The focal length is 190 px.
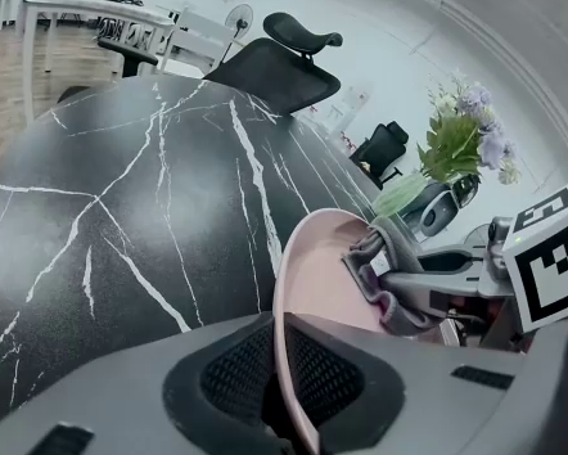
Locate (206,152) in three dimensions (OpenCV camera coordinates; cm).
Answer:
(-8.1, -7.8, 18.3)

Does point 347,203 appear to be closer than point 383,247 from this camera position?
No

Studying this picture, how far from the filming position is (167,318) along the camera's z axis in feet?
0.283

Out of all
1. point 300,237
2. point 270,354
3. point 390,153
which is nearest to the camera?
point 270,354

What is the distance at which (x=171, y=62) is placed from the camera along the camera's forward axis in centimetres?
105.9

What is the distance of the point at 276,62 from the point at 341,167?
1.798ft

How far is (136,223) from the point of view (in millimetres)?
102

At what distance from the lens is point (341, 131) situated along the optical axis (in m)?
2.545

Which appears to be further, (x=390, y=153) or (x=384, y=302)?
(x=390, y=153)

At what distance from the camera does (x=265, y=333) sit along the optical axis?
97mm

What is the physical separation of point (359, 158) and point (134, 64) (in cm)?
237.7

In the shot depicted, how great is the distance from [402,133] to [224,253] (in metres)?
2.846

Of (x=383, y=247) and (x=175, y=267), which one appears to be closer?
(x=175, y=267)

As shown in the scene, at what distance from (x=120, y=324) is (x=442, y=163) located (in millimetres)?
471

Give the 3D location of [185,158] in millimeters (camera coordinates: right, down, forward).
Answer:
(-90, -63, 159)

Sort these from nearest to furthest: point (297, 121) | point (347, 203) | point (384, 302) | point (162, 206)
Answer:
point (162, 206)
point (384, 302)
point (347, 203)
point (297, 121)

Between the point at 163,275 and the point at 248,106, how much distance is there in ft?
1.260

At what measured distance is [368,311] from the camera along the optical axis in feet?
0.580

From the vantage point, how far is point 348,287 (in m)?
0.181

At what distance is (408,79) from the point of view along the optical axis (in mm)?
1954

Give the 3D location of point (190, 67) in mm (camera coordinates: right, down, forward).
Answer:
(-764, -1334, 1213)

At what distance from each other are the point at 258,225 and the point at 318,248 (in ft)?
0.197

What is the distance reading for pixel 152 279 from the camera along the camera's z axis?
0.092 m
